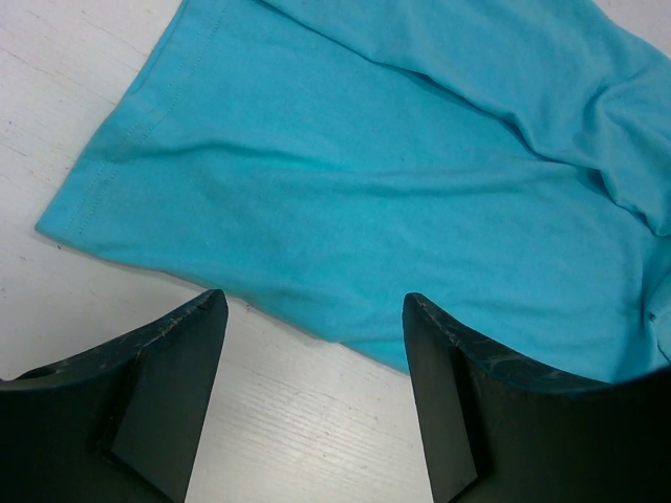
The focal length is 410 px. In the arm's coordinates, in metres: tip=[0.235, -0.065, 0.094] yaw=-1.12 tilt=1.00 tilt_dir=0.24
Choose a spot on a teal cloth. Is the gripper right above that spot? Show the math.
Teal cloth: at (322, 159)
Where the gripper would land: (273, 297)
Gap right in the image ~ 0.027 m
Gap up in the image ~ 0.078 m
Image right, in the arm's axes = (cos(yaw), sin(yaw)) = (cos(-1.12), sin(-1.12)) = (0.436, -0.900)
Image up, in the arm's axes = (-sin(yaw), cos(yaw)) = (0.900, 0.436)
Move = gap right * image right + gap up * image up = 0.027 * (0.436, -0.900) + 0.078 * (0.900, 0.436) = (0.082, 0.010) m
Target = tip + move = (0.235, -0.065) + (0.082, 0.010) = (0.317, -0.055) m
Distance to move = sqrt(0.082**2 + 0.010**2) = 0.083 m
Lined up (within 0.02 m)? 0.083 >= 0.02, so no
